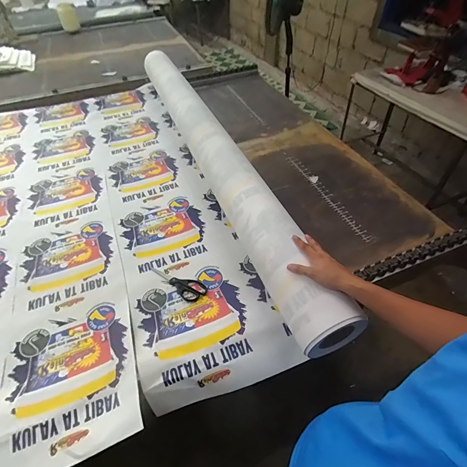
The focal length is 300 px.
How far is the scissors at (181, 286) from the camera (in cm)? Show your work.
Edges: (152, 271), (205, 285)
True span parallel to the image plane ≈ 16.5 cm
Span in pixels = sqrt((205 - 152)^2 + (285 - 271)^2) = 55 px
Distance from the camera = focal length * true span / span in pixels = 300 * 16.5 / 55 = 90.0 cm
